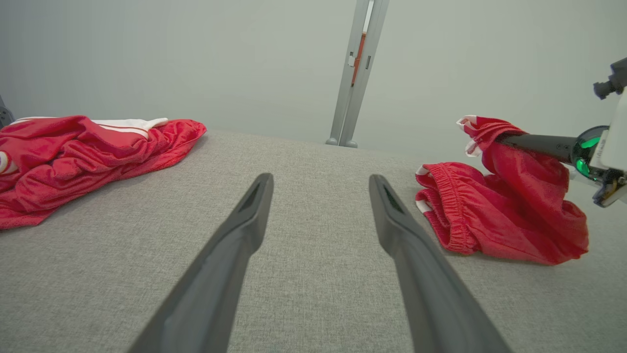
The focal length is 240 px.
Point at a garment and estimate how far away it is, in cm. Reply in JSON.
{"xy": [509, 220], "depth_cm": 23.8}
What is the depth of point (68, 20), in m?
0.570
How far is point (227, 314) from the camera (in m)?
0.061
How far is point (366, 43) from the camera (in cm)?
64.9
